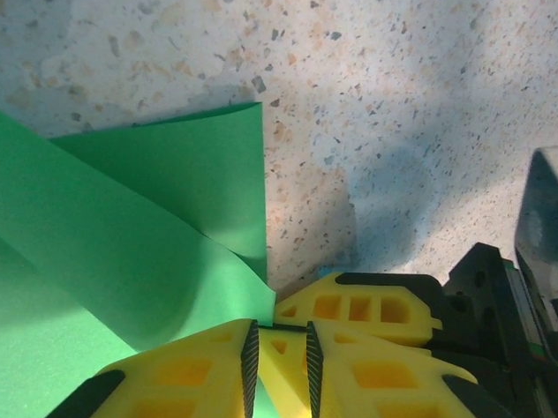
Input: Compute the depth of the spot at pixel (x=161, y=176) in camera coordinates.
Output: 8.3 cm
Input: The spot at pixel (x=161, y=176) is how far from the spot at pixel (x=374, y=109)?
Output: 7.9 cm
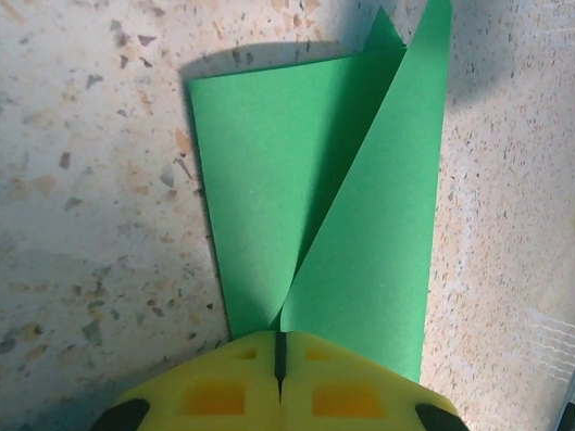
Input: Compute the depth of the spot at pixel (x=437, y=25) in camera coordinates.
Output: 9.8 cm
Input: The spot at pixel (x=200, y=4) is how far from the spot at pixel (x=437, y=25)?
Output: 5.7 cm
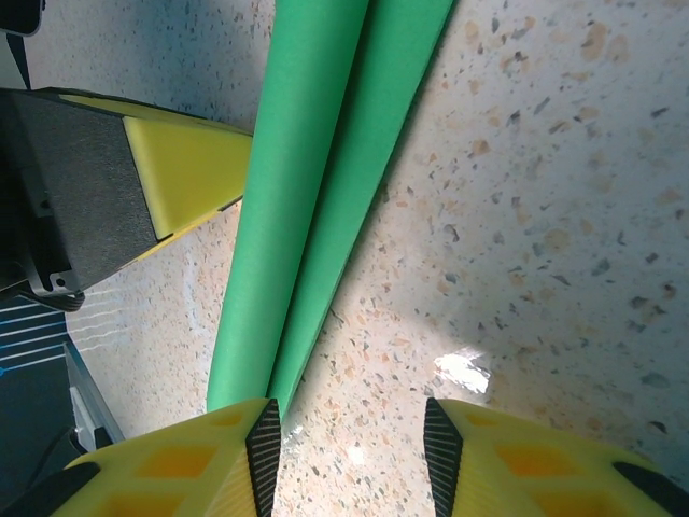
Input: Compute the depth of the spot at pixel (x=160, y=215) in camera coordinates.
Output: 12.1 cm
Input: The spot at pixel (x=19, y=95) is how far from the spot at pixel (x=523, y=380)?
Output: 14.8 cm
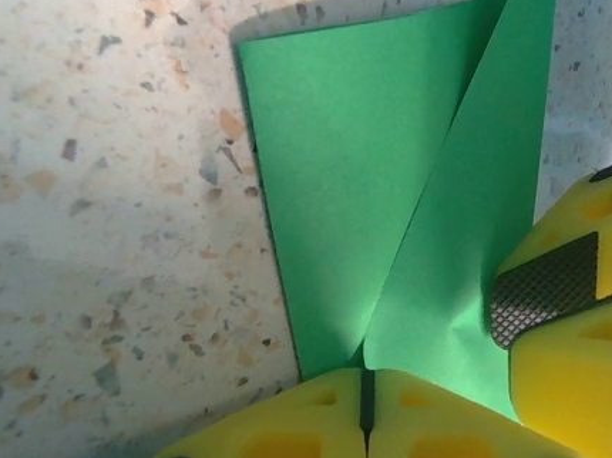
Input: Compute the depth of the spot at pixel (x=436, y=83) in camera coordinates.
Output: 9.3 cm
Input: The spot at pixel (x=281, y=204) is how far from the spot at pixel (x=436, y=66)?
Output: 3.8 cm
